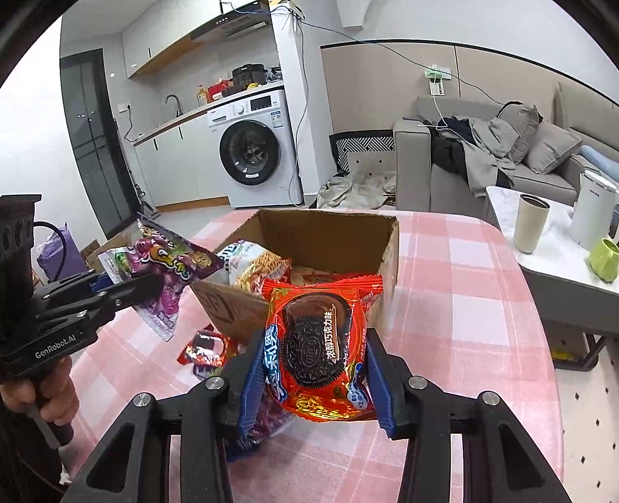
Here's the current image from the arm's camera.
Between the spot at <150, 432> and the spot at <132, 367>, the one closer to the camera is the spot at <150, 432>.
The spot at <167, 243> sits 19 cm from the camera.
The range from the camera to the spot at <282, 121> is 151 cm.
The camera sees the spot at <349, 64> at a depth of 160 cm.
From where the picture was taken, the spot at <365, 165> is about 204 cm away.
In this image, the depth of the spot at <250, 314> is roughly 23 cm.
